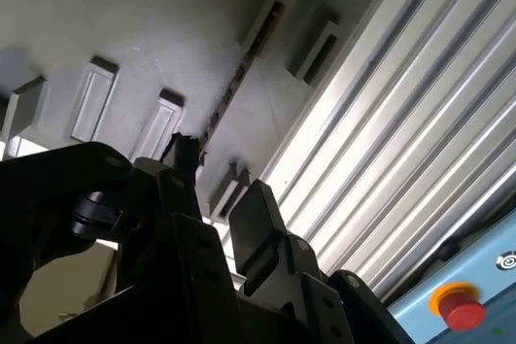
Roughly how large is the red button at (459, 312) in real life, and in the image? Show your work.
True span ~ 2.8 cm
Opposite edges: (448, 324), (474, 298)
Span in pixels = sqrt((474 - 448)**2 + (324 - 298)**2) = 37 px
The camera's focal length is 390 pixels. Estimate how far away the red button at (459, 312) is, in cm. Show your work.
Depth = focal length * true span / span in pixels = 390 * 2.8 / 37 = 29.5 cm
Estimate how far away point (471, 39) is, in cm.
23.9
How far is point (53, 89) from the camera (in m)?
0.251
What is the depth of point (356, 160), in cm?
28.2
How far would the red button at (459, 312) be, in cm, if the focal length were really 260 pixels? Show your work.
Depth = focal length * true span / span in pixels = 260 * 2.8 / 37 = 19.7 cm
